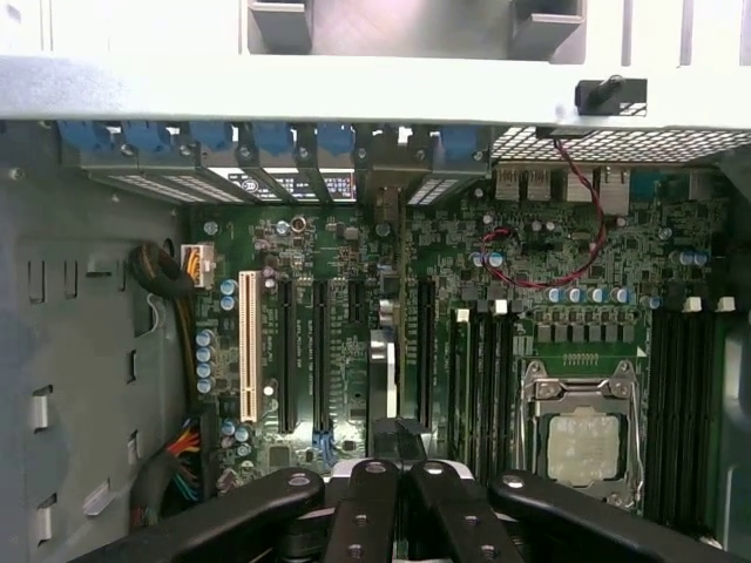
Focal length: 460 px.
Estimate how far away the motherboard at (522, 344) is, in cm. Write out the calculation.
Actual size ~ 30.9 cm
Endpoints: (196, 356), (713, 338)
Size in the image = sqrt((713 - 196)**2 + (356 - 338)**2) = 517 px
Distance from the camera = focal length * actual size / size in the image = 460 * 30.9 / 517 = 27.5 cm
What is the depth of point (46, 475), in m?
0.15
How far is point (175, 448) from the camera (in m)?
0.23
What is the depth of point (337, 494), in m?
0.10
